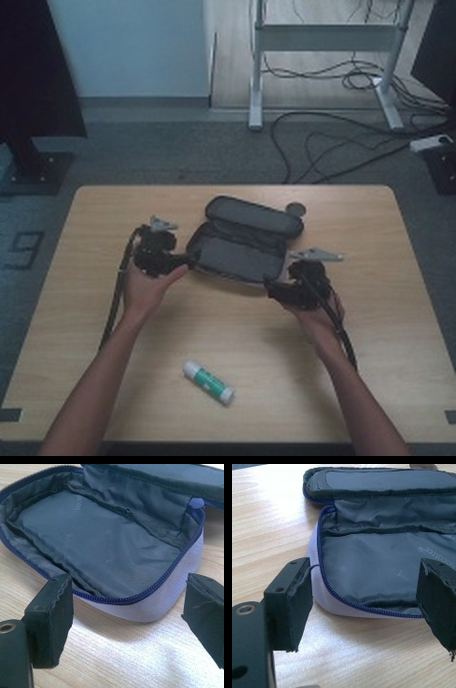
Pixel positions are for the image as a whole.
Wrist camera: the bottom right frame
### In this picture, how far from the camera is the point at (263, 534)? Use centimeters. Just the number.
22.6

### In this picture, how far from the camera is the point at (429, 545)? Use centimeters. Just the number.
22.6

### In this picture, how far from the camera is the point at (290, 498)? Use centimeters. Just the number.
26.1

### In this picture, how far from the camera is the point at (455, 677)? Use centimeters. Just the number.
16.3

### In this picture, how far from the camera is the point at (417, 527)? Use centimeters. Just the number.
23.6

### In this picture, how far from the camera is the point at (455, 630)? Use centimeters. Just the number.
7.4

